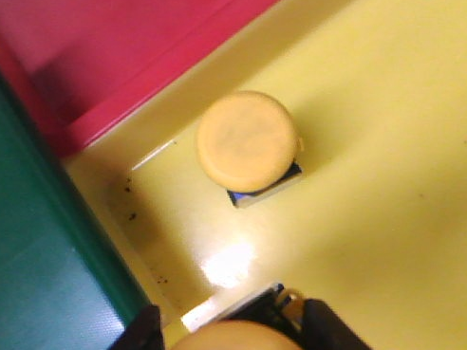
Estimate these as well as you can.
In the comparison between the yellow tray at [404, 227] and the yellow button at [246, 133], the closer to the camera is the yellow button.
Width-wise, the yellow button at [246, 133] comes in at 3.6 centimeters.
